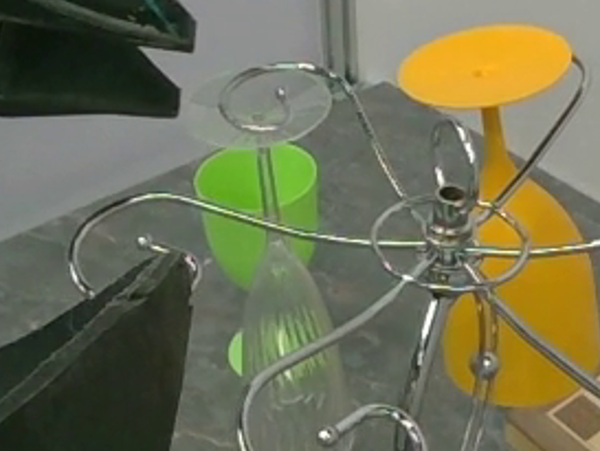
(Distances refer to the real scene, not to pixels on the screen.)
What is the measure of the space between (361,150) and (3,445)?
902mm

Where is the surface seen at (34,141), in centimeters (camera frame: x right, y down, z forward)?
(-25.5, -8.3, 95.3)

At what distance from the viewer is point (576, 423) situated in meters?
0.641

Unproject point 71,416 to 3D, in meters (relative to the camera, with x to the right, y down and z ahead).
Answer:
(-0.023, 0.019, 0.100)

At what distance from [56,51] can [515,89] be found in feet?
0.616

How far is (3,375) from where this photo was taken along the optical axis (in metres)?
0.099

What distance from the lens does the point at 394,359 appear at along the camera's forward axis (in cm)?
73.6

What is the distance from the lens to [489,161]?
1.337 feet

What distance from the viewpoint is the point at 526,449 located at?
2.127 ft

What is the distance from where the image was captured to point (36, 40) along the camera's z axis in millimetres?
397

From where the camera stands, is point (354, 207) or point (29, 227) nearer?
point (354, 207)

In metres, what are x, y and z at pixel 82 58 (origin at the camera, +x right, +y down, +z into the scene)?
(-0.088, -0.069, 0.397)

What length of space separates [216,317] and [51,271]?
16.5 cm

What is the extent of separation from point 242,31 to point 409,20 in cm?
18.3

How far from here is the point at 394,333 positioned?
75.9 centimetres

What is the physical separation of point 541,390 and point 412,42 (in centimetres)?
63.3

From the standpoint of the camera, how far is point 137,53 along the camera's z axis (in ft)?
1.317

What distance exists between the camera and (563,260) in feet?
1.433

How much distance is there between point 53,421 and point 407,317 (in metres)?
0.685
